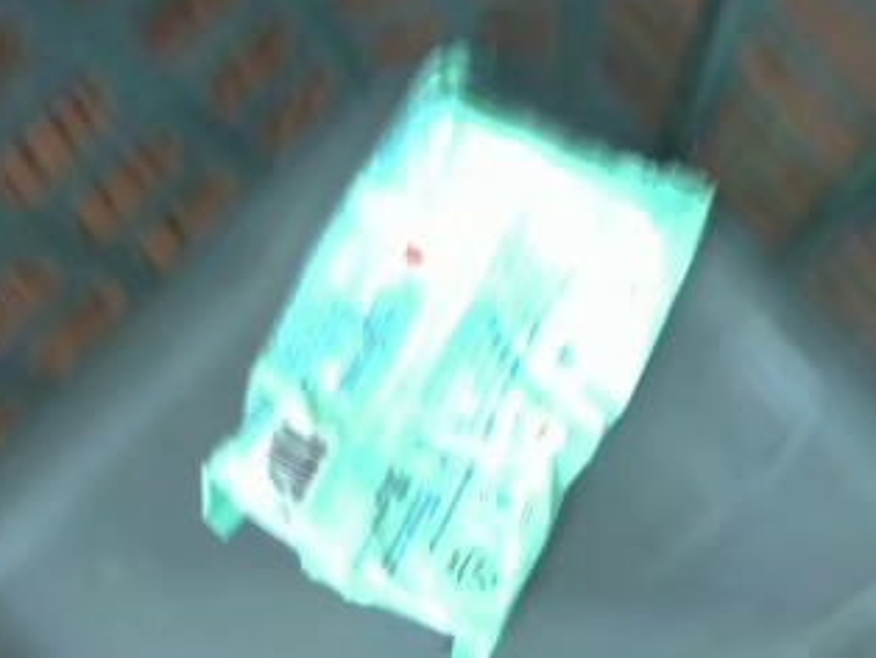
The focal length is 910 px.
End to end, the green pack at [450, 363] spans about 12 cm.
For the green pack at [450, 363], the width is 8 cm.
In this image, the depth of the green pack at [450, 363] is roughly 20 cm.
